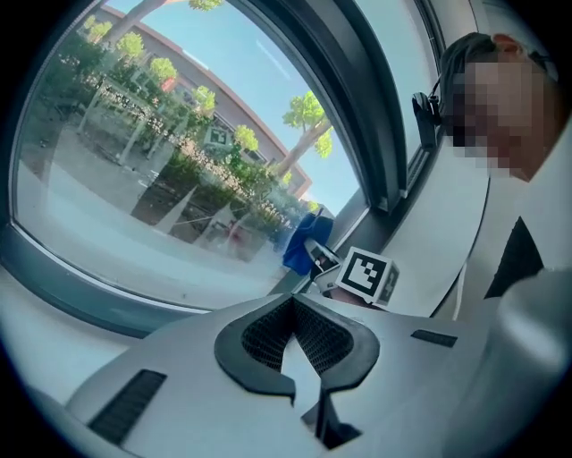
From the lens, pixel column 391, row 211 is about 408 mm away.
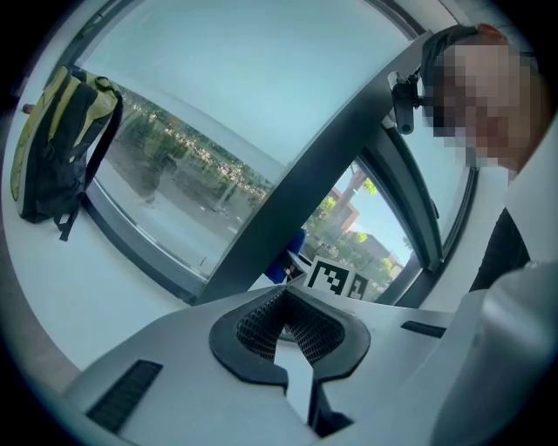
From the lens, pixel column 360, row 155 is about 319 mm away.
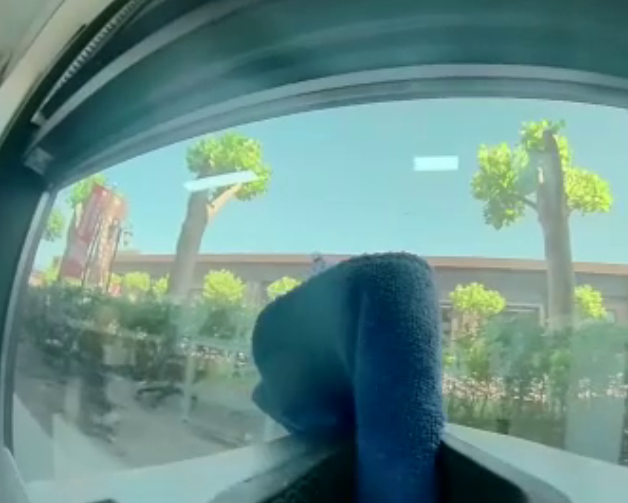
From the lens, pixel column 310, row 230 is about 245 mm away.
